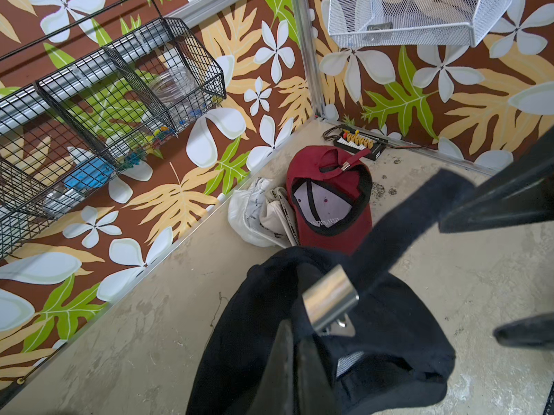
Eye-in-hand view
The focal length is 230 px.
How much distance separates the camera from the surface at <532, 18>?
about 13.1 in

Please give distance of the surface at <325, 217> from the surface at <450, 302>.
about 10.7 in

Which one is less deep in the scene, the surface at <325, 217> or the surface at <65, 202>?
the surface at <65, 202>

